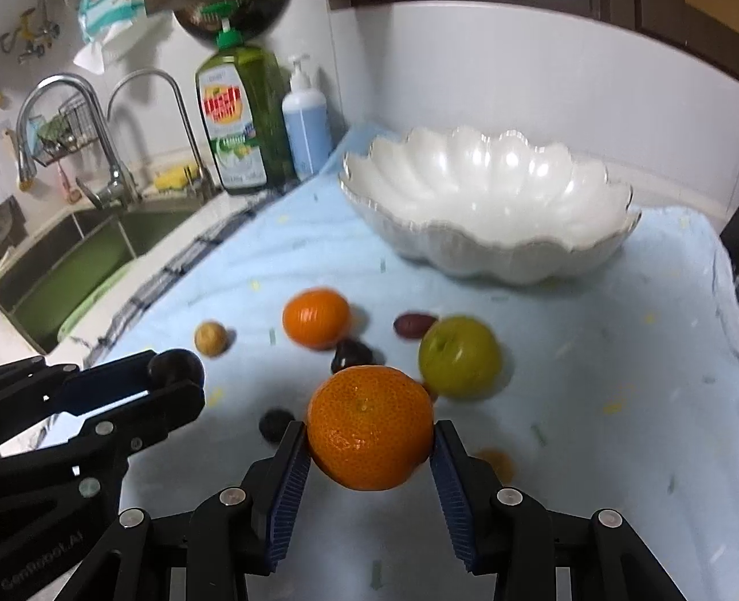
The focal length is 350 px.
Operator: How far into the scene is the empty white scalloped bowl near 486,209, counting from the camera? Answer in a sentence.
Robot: From the viewpoint of this photo, the empty white scalloped bowl near 486,209 is 357 millimetres away.
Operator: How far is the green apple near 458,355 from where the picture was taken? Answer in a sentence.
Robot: The camera sees the green apple near 458,355 at a depth of 177 millimetres.
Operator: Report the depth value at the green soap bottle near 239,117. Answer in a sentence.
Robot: Measured from the camera, the green soap bottle near 239,117 is 397 millimetres away.
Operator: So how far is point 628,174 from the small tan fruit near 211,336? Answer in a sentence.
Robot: Point 628,174 and the small tan fruit near 211,336 sit about 507 millimetres from each other.
